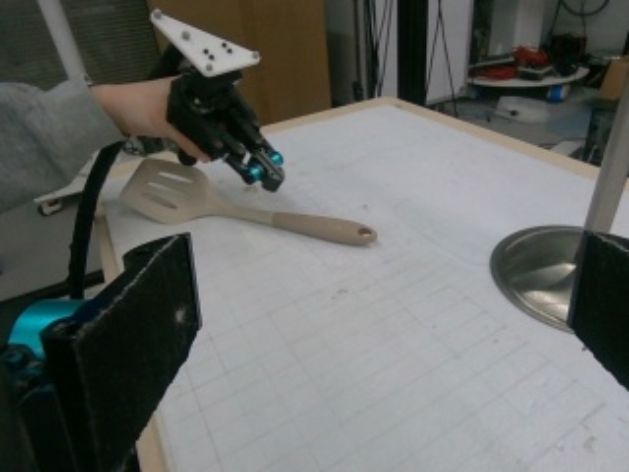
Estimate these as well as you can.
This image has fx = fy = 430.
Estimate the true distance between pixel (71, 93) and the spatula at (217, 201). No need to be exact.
roughly 18 centimetres
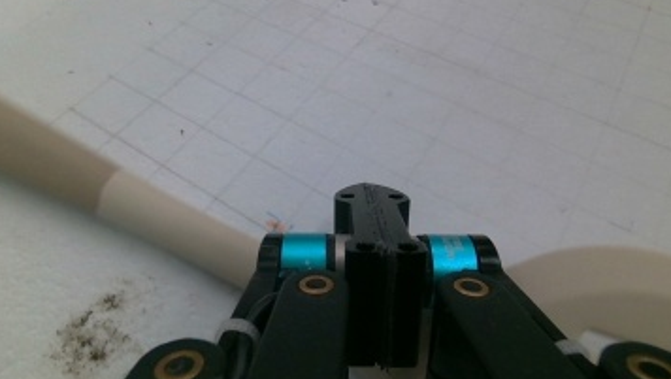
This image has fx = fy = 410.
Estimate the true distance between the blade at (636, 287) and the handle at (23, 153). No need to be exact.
roughly 18 centimetres
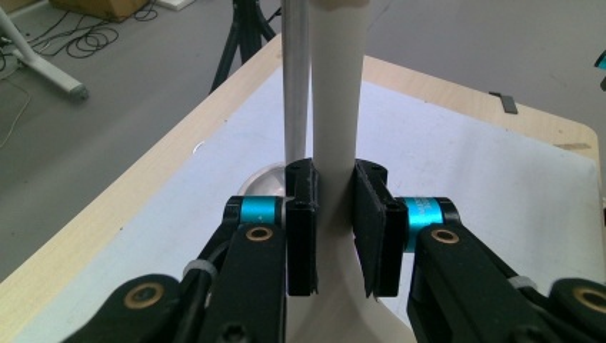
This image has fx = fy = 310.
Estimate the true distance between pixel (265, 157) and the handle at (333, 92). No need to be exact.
roughly 34 centimetres
